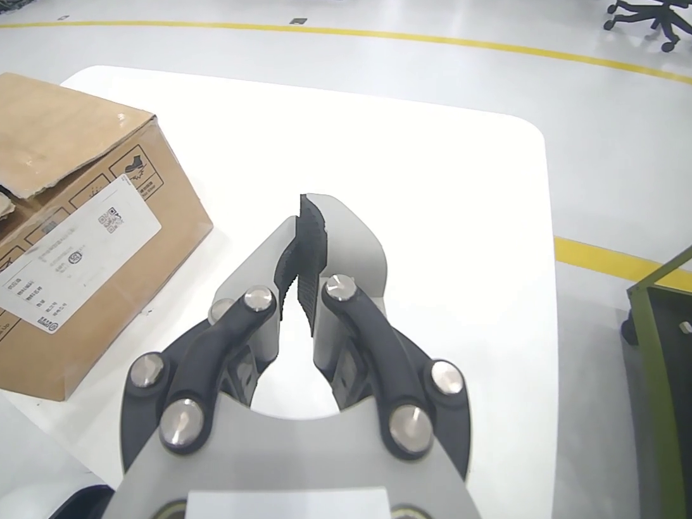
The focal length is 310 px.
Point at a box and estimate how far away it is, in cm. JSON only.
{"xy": [37, 251], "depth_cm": 22.1}
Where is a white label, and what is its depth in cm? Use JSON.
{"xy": [65, 268], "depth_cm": 24.4}
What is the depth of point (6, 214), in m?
0.206
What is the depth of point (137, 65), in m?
2.074
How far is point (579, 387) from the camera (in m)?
0.735
